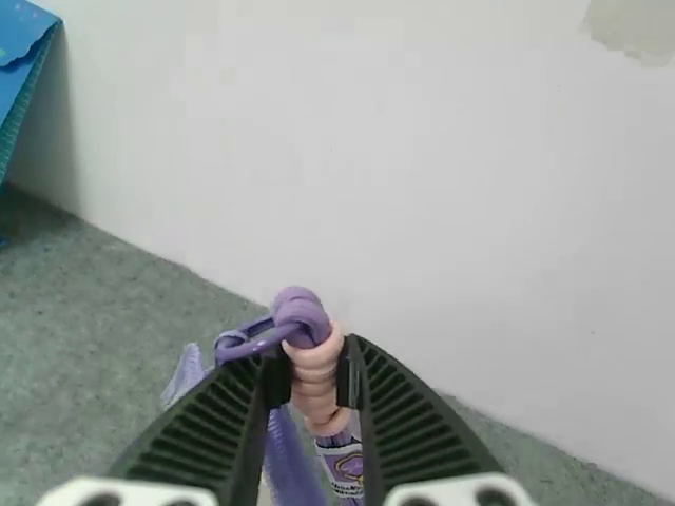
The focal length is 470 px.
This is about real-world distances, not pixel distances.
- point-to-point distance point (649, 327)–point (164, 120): 0.458 m
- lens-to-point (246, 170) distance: 0.443 m
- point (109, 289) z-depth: 0.481 m
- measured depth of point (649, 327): 0.379 m
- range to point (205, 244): 0.505 m
